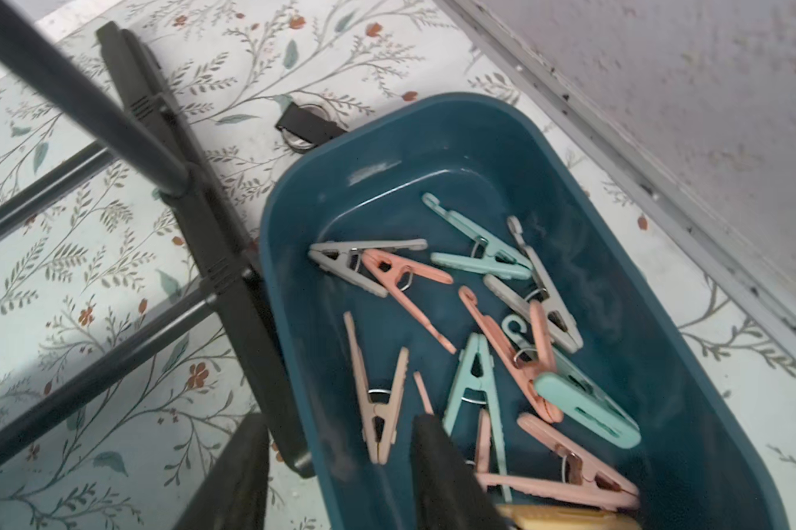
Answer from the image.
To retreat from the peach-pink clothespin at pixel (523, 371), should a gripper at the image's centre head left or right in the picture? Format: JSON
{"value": "left"}
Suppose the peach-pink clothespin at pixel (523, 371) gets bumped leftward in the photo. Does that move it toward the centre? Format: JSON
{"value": "yes"}
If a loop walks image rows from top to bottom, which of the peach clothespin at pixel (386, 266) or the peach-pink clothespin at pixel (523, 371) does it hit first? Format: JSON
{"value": "the peach clothespin"}
